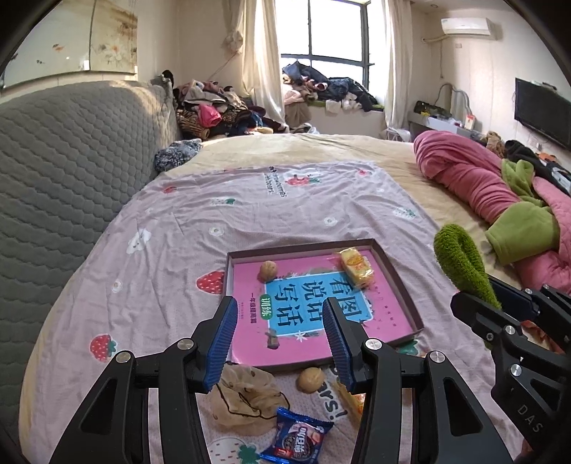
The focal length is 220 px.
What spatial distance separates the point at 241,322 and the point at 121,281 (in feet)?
0.949

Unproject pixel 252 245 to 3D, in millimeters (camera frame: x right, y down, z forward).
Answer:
(-64, 2, 471)

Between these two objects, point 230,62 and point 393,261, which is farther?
point 230,62

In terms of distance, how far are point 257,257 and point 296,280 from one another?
9.3cm

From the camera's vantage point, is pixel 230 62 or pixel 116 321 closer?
pixel 116 321

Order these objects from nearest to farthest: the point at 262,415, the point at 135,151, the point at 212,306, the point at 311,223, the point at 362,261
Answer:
the point at 262,415 → the point at 212,306 → the point at 362,261 → the point at 311,223 → the point at 135,151

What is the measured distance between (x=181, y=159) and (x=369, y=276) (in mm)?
1083

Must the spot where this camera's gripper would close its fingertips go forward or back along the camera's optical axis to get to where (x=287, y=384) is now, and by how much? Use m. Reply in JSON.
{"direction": "forward", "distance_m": 0.129}

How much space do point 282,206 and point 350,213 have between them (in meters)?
0.183

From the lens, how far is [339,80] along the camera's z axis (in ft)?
7.405

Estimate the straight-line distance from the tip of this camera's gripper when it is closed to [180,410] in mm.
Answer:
93

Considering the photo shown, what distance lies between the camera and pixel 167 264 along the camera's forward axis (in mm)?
430

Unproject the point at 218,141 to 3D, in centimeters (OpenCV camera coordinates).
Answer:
(-44.9, -72.6, 138.2)

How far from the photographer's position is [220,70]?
5.885 ft

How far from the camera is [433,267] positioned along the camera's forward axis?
0.406m

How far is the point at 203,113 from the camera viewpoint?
1.387 m

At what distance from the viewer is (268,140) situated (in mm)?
1290

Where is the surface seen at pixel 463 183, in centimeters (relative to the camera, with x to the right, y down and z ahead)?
(69.6, -23.3, 61.0)

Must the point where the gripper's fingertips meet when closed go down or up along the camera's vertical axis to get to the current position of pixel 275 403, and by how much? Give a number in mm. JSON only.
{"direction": "down", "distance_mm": 159}

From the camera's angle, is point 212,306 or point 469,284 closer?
point 469,284

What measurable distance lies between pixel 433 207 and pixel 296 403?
28.12 inches

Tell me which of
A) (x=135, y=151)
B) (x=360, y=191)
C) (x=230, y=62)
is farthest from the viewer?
(x=230, y=62)

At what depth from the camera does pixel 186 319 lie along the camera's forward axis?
0.333 metres

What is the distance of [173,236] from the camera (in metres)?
0.503

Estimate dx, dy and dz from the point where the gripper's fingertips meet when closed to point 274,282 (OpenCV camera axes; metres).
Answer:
(-0.013, 0.035, 0.270)

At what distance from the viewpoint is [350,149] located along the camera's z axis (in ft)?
3.718

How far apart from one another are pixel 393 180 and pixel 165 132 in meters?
1.321
